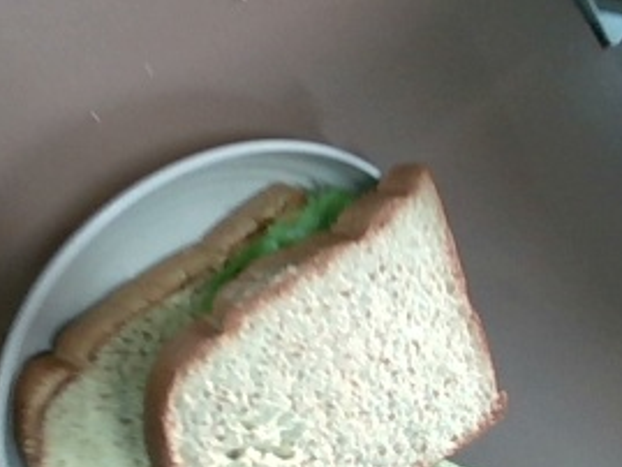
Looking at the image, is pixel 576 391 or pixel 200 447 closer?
pixel 200 447

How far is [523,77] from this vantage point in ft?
1.348

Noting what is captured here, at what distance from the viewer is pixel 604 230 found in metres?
0.484

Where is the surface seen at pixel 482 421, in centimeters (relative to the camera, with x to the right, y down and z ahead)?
(6.8, 7.7, 37.8)

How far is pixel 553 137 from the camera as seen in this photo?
43.6cm

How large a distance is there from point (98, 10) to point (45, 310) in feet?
0.349

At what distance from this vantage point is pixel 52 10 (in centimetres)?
28.4

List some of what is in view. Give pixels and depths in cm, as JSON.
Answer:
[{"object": "top slice", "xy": [324, 375], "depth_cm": 32.8}]

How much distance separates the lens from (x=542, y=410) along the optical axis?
51.5 centimetres

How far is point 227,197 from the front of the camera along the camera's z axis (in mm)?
339

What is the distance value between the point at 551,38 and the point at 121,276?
21.9 cm

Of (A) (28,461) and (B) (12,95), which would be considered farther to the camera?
(A) (28,461)

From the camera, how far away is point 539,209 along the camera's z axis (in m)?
0.450

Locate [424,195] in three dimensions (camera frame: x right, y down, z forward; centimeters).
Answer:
(4.0, -1.4, 33.9)

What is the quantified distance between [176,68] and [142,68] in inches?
0.53

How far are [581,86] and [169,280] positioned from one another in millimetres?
220

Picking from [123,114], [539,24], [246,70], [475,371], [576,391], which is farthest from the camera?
[576,391]

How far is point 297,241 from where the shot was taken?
0.333m
